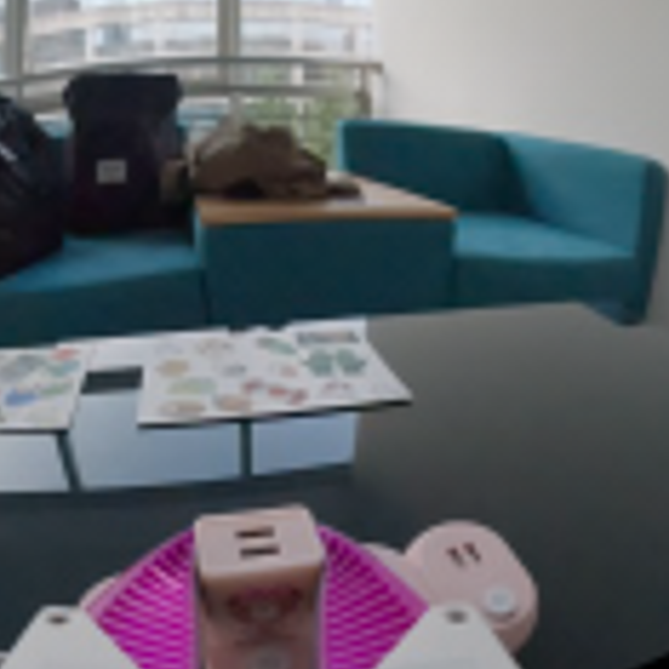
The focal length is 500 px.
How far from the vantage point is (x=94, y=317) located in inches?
29.79

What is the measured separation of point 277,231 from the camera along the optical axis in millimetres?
785

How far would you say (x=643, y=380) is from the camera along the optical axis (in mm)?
437

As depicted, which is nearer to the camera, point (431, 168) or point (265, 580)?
point (265, 580)

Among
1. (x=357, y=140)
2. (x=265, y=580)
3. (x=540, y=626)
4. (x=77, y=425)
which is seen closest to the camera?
(x=265, y=580)

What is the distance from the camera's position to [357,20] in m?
2.602

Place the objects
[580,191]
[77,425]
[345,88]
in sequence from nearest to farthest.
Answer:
[77,425] → [580,191] → [345,88]

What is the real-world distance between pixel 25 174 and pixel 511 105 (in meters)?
1.578

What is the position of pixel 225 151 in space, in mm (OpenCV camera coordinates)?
(-187, -332, 846)

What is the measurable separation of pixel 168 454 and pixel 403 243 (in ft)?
2.103

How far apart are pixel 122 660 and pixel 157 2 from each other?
3.122 m

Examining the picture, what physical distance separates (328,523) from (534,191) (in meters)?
1.460

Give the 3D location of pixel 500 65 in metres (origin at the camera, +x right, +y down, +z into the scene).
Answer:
(0.664, -0.988, 1.605)

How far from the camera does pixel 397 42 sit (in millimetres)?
2331

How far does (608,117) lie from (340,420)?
1343 mm

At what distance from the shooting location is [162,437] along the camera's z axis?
326 mm

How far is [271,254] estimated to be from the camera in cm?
79.7

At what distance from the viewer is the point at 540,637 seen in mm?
191

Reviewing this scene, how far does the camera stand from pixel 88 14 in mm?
2200

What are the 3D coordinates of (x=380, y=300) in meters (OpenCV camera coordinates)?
(0.083, -0.061, 0.886)

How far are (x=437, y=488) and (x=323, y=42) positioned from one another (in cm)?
293.9

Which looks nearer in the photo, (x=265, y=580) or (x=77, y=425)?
(x=265, y=580)

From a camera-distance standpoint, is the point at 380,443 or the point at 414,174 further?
the point at 414,174
